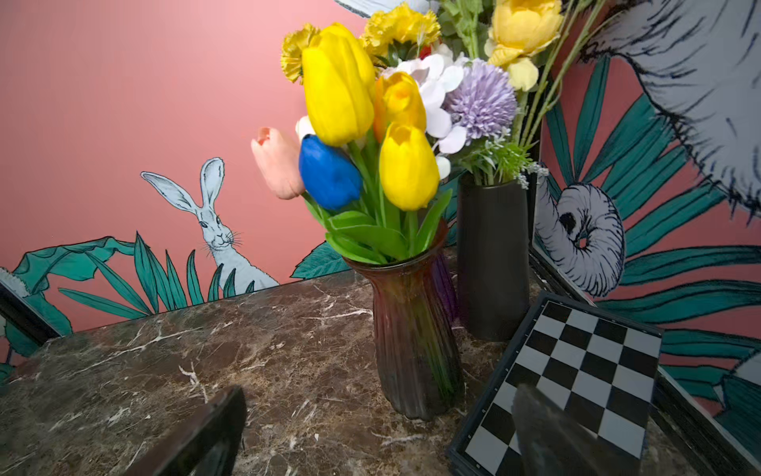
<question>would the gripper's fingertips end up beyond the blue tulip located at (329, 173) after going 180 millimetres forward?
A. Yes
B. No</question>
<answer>A</answer>
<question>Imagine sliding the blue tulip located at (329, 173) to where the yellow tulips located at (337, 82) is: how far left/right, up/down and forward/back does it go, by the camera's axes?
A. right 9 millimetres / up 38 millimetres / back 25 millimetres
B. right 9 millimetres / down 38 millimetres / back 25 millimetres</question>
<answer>A</answer>
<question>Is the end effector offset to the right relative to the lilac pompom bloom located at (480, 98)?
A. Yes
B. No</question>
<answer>B</answer>
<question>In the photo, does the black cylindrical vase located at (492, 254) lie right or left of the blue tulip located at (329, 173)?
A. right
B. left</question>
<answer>A</answer>
